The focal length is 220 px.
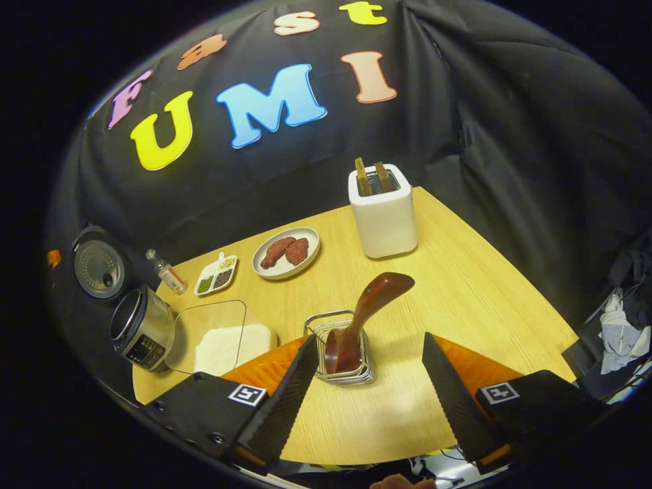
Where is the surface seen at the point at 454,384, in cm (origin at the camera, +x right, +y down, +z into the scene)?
(5.6, 7.5, 6.8)

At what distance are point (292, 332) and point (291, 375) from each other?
1.042 ft

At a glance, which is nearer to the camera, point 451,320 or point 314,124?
point 451,320

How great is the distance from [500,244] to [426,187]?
41.2 centimetres

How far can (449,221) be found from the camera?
1.644ft

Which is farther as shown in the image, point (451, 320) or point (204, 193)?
point (204, 193)

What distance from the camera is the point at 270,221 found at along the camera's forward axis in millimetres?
861

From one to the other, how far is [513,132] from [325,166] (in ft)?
2.372

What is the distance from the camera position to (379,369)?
0.272 m

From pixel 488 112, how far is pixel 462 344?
2.832ft

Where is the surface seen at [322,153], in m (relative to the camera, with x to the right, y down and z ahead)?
(-0.027, -0.384, 0.754)

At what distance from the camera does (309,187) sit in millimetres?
817

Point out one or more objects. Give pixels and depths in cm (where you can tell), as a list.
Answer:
- plate (286,252): 59.0 cm
- wire chopstick holder (354,377)
- clear container (222,339)
- wooden spoon (362,316): 20.6 cm
- white box (383,210): 39.3 cm
- little bottle (165,272)

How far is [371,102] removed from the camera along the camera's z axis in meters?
0.660

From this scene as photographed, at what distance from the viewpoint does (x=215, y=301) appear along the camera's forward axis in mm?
544

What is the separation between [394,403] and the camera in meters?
0.214

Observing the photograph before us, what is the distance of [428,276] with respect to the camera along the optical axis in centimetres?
38.5

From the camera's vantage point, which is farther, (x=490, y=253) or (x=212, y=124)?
(x=212, y=124)
